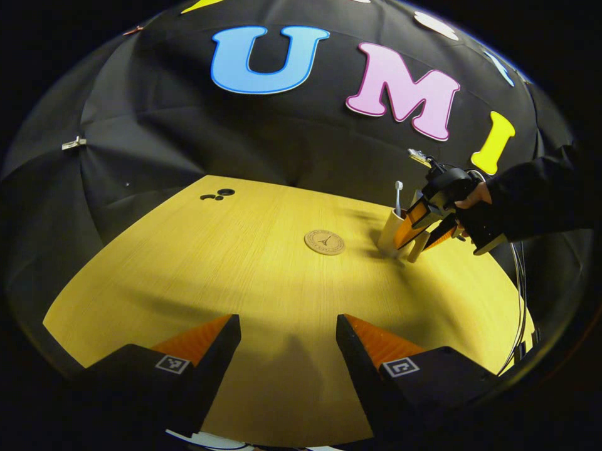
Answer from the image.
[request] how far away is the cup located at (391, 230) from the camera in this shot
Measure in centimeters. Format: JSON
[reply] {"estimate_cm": 42.1}
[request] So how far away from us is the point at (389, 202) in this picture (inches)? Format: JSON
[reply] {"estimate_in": 26.2}
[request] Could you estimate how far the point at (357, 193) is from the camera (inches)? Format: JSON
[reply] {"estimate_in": 26.0}
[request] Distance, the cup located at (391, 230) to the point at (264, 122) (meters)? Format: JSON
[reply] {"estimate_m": 0.478}
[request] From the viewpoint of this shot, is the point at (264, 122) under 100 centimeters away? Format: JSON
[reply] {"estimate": true}
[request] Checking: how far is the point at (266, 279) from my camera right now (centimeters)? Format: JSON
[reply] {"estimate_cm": 30.7}
